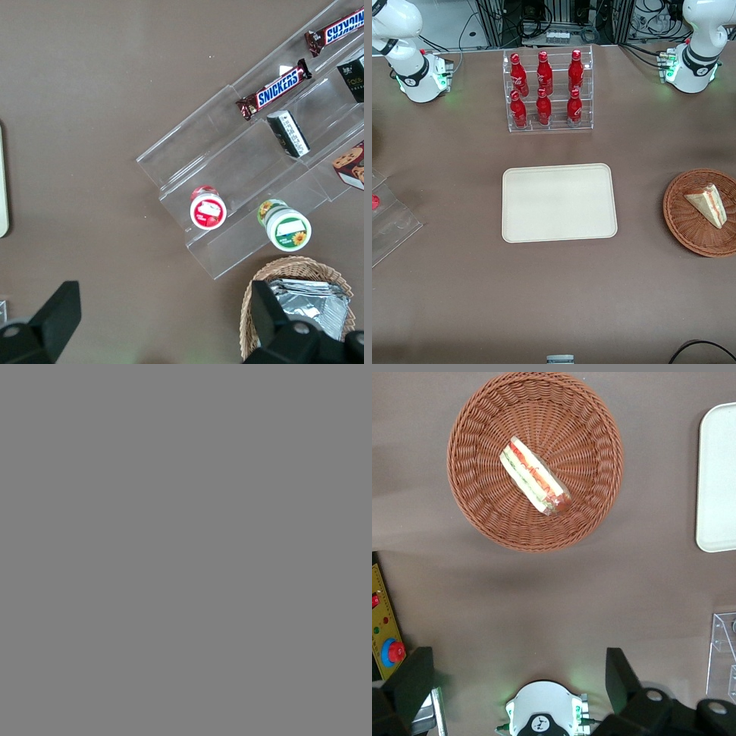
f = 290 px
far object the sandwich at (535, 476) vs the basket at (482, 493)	the basket
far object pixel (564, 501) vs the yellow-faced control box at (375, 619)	the yellow-faced control box at (375, 619)
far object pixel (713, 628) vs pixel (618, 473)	pixel (713, 628)
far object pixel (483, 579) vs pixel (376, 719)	pixel (483, 579)
